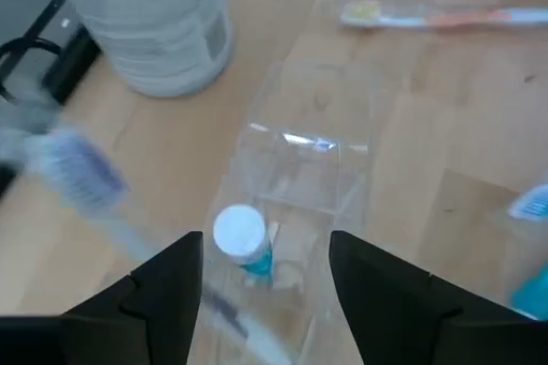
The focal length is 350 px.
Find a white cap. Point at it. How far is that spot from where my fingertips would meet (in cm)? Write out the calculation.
Where the fingertips would meet: pixel (264, 242), depth ≈ 11.0 cm
White cap: pixel (238, 223), depth ≈ 14.7 cm
Forward = object depth - fingertip depth = 14.7 - 11.0 = 3.7 cm
Right of the fingertips ≈ -0.8 cm
Down from the fingertips ≈ -0.2 cm
Distance = sqrt(forward^2 + right^2 + down^2) = sqrt(3.7^2 + (-0.8)^2 + (-0.2)^2) = 3.8 cm
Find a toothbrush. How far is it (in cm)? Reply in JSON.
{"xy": [541, 201], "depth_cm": 21.3}
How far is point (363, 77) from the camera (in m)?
0.272
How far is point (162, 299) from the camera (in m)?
0.067
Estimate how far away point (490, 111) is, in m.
0.250
